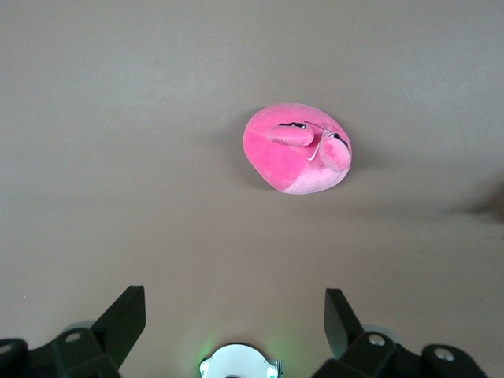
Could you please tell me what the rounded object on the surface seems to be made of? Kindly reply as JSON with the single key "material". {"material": "soft plush fabric"}
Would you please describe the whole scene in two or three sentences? A pink, rounded plush item with dark stitched details lies on a plain greyish-beige surface. Two black gripper parts reach in from the lower corners, with a white rounded piece between them at the bottom edge. There is a faint green glow near the white piece and a dark shadow at the right edge.
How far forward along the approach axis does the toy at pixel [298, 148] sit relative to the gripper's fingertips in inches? 10.7
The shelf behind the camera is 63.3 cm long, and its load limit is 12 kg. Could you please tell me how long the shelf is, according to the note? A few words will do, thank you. 63.3 cm long
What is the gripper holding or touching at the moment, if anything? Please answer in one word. Nothing
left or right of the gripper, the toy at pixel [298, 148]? right
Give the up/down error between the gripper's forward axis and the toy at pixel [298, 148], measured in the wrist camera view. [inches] up: 3.9
